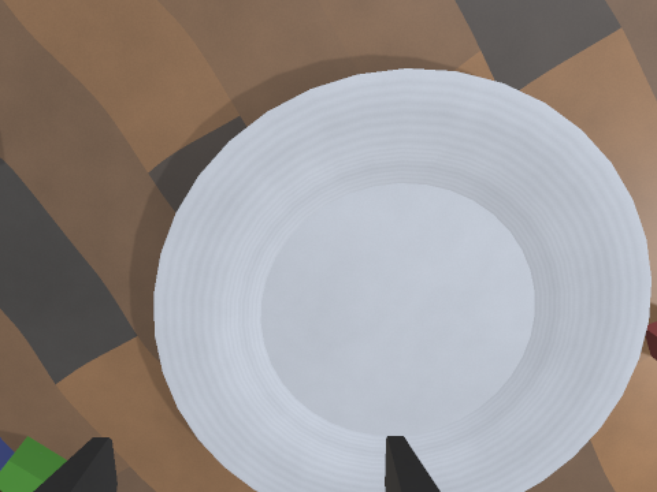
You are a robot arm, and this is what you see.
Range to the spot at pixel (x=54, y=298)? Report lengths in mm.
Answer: around 274 mm
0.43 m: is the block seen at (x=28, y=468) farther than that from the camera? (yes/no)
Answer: no
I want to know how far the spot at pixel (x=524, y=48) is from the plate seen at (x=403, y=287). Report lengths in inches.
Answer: around 4.9 in
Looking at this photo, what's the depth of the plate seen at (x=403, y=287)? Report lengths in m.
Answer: around 0.276 m
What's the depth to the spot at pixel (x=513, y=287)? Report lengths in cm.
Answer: around 27.9 cm
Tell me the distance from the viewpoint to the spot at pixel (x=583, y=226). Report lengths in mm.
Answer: around 263 mm
